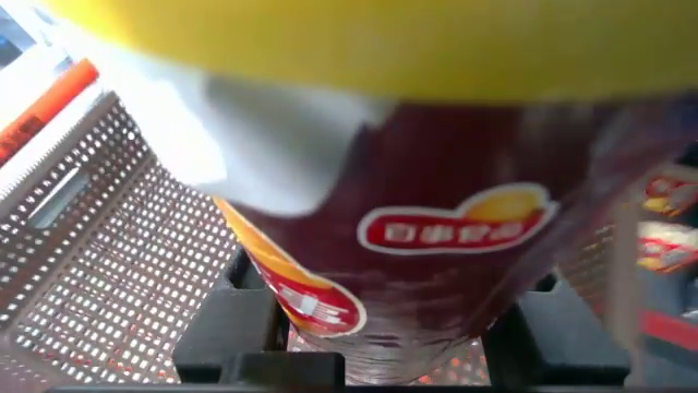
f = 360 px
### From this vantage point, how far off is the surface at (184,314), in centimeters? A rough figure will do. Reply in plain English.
Along the camera's viewing axis, the surface at (184,314) is 34 centimeters out.

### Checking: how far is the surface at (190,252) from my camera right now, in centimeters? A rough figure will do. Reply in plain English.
The surface at (190,252) has a depth from the camera of 37 centimeters.

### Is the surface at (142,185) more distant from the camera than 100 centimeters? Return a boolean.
False

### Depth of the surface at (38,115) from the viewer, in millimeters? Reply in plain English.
Seen from the camera, the surface at (38,115) lies at a depth of 361 millimeters.

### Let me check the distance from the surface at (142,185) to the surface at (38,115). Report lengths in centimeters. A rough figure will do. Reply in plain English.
The estimated distance from the surface at (38,115) to the surface at (142,185) is 12 centimeters.

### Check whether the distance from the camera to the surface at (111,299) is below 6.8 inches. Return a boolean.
False

